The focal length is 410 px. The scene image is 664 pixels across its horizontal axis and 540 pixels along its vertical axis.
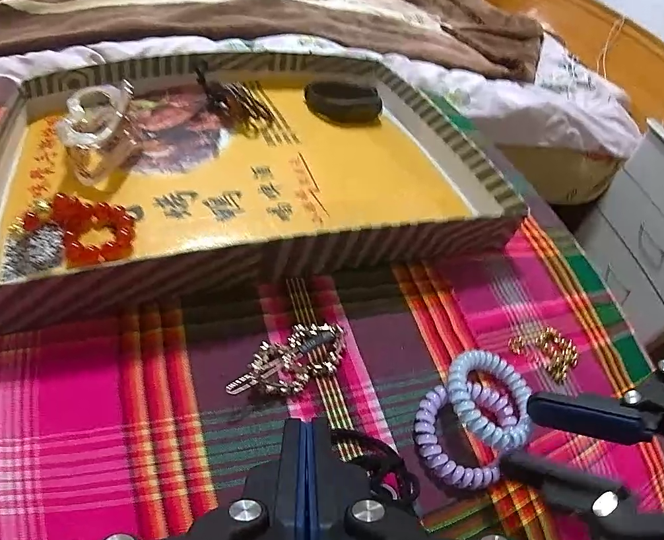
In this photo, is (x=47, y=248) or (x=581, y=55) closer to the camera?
(x=47, y=248)

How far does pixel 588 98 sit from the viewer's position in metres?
0.909

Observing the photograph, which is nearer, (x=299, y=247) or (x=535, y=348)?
(x=299, y=247)

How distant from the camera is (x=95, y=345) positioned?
0.152 metres

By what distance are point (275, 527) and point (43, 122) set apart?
1.087 feet

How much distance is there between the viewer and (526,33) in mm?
1043

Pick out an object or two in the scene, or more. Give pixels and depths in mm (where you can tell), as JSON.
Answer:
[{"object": "black band", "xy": [343, 103]}, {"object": "plaid cloth", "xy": [16, 423], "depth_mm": 119}, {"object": "sparkly link bracelet", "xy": [295, 364]}, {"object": "striped box", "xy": [246, 271], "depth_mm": 179}, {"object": "red bead bracelet", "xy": [94, 232]}]

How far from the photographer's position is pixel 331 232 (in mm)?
179

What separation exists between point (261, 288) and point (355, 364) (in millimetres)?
58

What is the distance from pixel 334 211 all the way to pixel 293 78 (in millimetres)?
183

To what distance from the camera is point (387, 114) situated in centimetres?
35.5

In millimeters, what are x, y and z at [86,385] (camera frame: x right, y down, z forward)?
(-101, 45, 140)

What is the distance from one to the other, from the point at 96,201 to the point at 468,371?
0.218 metres

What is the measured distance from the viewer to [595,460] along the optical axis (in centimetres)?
17.3

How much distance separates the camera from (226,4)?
69.0 cm

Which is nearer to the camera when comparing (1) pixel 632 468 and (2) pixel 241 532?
(2) pixel 241 532

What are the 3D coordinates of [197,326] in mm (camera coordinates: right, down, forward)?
(-60, 24, 172)

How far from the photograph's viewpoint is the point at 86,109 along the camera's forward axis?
0.697ft
